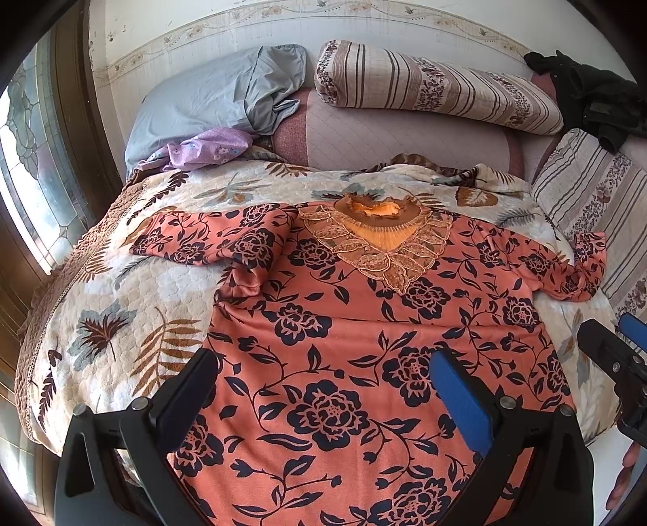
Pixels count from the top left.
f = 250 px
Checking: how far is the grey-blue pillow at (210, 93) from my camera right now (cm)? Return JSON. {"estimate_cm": 52.9}
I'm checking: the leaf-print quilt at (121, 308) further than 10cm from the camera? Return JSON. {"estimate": true}
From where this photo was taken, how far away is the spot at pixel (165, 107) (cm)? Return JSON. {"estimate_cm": 54.9}
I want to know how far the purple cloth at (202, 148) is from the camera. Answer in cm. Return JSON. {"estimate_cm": 49.5}
